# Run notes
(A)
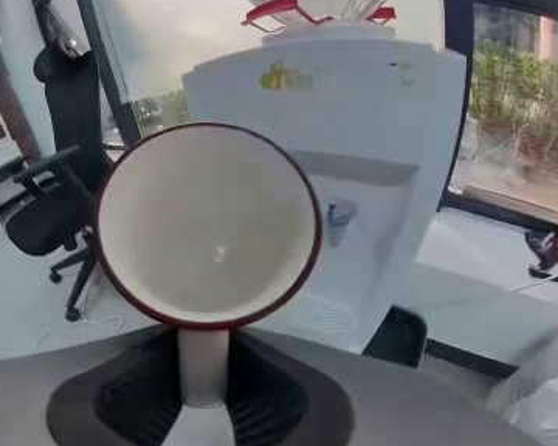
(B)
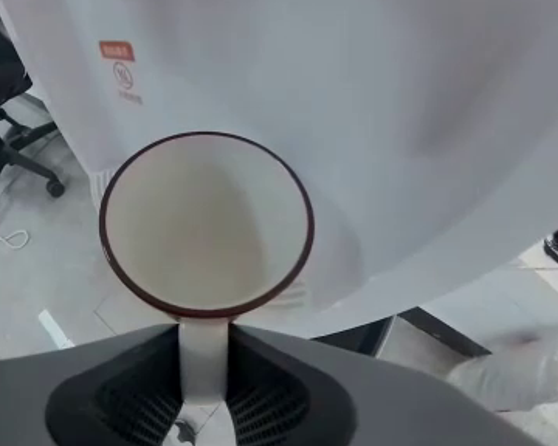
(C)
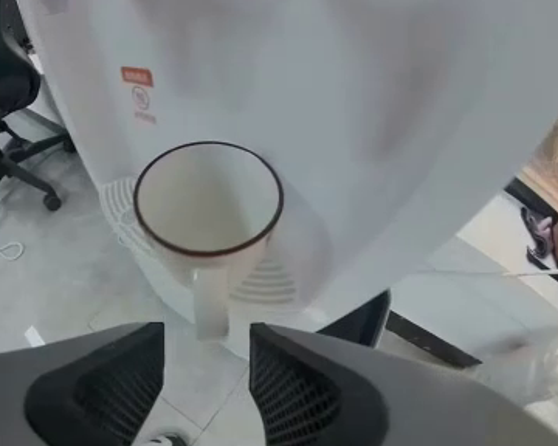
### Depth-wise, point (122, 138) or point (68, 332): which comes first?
point (122, 138)

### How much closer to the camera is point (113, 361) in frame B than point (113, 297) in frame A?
83.6 centimetres

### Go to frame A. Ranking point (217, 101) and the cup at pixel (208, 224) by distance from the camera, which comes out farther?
point (217, 101)

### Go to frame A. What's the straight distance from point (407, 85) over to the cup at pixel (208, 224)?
18.8 centimetres

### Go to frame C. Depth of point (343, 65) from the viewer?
7.4 centimetres

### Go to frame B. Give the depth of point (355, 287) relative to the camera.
12.5 centimetres

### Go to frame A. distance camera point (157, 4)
74.1 centimetres

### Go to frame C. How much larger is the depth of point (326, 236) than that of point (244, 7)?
6.5 centimetres

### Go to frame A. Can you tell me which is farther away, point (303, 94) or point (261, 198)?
point (303, 94)

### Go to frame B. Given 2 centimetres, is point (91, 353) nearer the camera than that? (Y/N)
N

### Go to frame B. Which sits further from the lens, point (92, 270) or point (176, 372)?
point (92, 270)

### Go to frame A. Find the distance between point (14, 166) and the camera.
68.0 centimetres

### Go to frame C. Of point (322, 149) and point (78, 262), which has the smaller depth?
point (322, 149)

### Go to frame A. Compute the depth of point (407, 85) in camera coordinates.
16.9 centimetres

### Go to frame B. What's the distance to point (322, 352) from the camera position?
8.1 centimetres

